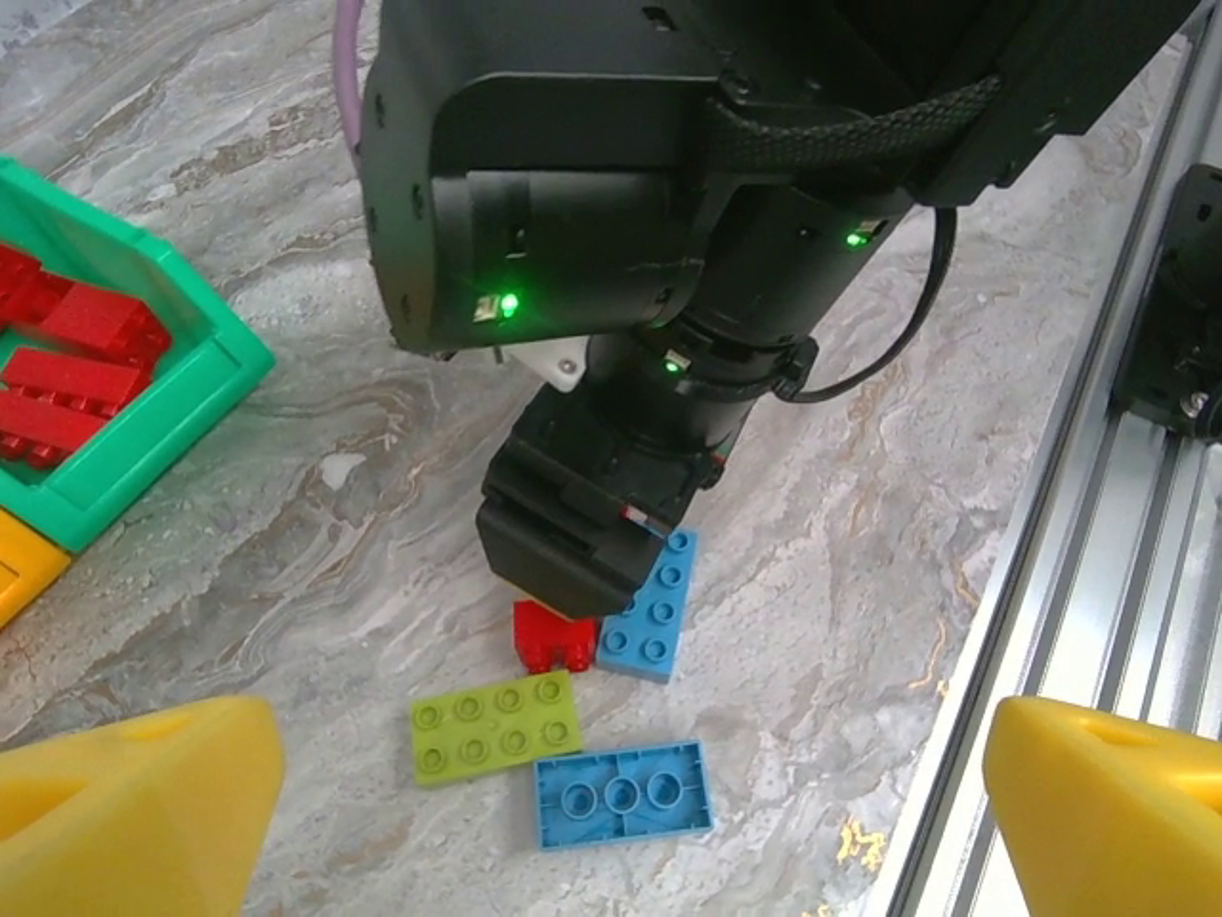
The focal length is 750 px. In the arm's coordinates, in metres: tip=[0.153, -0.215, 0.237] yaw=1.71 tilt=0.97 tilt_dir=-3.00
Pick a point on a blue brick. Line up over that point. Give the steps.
Blue brick: at (621, 791)
Going straight down, the gripper lands at: (634, 837)
Offset right in the picture ≈ -0.004 m
Offset up in the picture ≈ 0.016 m
Picture right, in the arm's axes = (cos(yaw), sin(yaw)) = (cos(1.71), sin(1.71)) = (-0.139, 0.990)
Picture up, in the arm's axes = (-sin(yaw), cos(yaw)) = (-0.990, -0.139)
Move = offset right · picture right + offset up · picture up = -0.004 · (-0.139, 0.990) + 0.016 · (-0.990, -0.139) = (-0.015, -0.006) m
Goal = tip + move = (0.153, -0.215) + (-0.015, -0.006) = (0.138, -0.221) m
Distance to move = √((-0.015)² + (-0.006)²) = 0.016 m
Lined up before moving (within 0.02 m)? 0.016 < 0.02, so yes
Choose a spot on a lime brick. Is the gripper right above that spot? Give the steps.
Lime brick: at (499, 726)
Going straight down, the gripper lands at: (634, 837)
Offset right in the picture ≈ -0.052 m
Offset up in the picture ≈ 0.039 m
Picture right, in the arm's axes = (cos(yaw), sin(yaw)) = (cos(1.71), sin(1.71)) = (-0.139, 0.990)
Picture up, in the arm's axes = (-sin(yaw), cos(yaw)) = (-0.990, -0.139)
Move = offset right · picture right + offset up · picture up = -0.052 · (-0.139, 0.990) + 0.039 · (-0.990, -0.139) = (-0.031, -0.057) m
Goal = tip + move = (0.153, -0.215) + (-0.031, -0.057) = (0.122, -0.272) m
Distance to move = √((-0.031)² + (-0.057)²) = 0.065 m
Lined up (within 0.02 m)? 0.065 ≥ 0.02, so no
